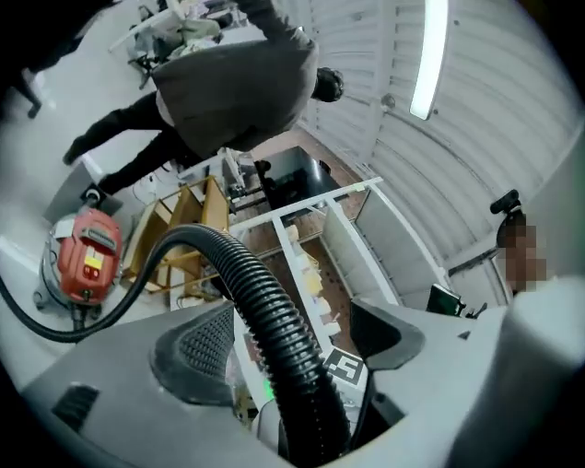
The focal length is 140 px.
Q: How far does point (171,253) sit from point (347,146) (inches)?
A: 131.4in
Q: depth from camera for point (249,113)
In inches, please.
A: 18.2in
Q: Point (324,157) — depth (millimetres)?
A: 2468mm
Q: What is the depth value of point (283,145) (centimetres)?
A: 281.4cm
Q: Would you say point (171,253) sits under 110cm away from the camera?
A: yep
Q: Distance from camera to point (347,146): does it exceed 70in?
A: yep
